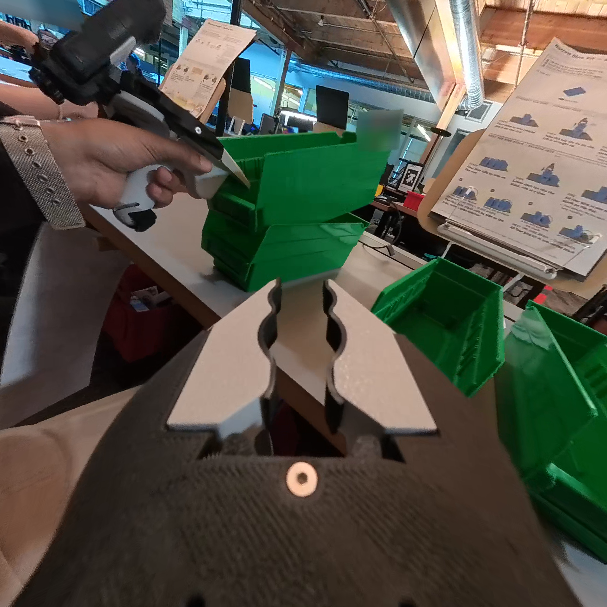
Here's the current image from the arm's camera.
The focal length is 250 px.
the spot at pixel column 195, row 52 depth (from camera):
1039 mm
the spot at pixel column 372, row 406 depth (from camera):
68 mm
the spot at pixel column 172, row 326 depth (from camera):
1003 mm
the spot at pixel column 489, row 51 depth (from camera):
4584 mm
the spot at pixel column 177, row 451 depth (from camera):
58 mm
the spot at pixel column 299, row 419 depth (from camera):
285 mm
